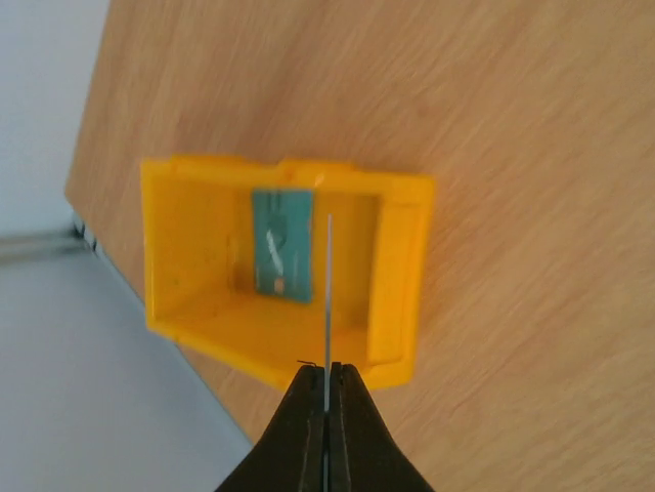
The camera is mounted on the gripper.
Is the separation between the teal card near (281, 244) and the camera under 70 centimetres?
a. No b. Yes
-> b.
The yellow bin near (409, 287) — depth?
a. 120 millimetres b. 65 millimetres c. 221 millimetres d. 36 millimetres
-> c.
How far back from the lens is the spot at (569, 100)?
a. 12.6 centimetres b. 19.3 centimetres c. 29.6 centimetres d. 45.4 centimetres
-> b.
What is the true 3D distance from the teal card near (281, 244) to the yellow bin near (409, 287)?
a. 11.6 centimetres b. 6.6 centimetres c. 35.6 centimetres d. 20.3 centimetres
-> a.
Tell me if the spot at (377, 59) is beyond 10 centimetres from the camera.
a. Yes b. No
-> a.
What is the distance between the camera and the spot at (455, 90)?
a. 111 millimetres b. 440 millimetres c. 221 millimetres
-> c.
